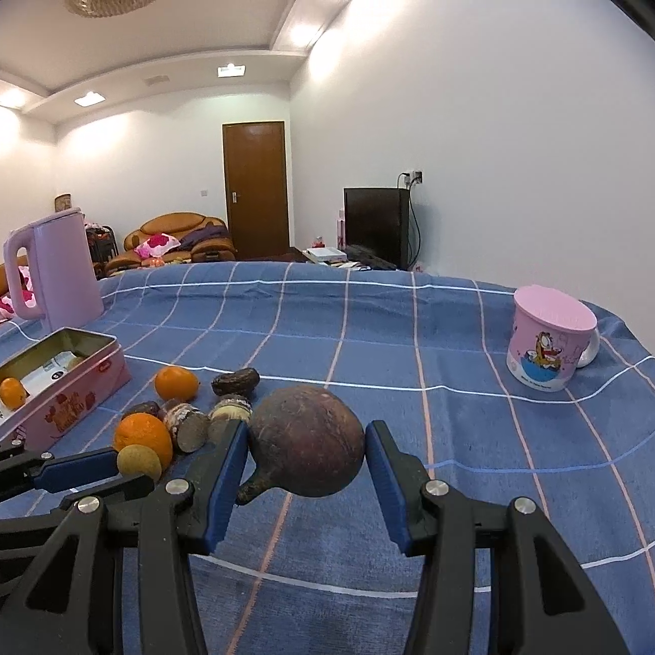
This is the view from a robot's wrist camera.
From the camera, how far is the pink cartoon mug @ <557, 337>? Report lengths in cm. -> Estimated at 21.9 cm.
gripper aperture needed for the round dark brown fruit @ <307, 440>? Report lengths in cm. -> Close to 4.3 cm.
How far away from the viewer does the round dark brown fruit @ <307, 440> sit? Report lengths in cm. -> Roughly 10.3 cm.
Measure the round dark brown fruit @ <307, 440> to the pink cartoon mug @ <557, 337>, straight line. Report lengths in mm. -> Straight line: 266 mm.
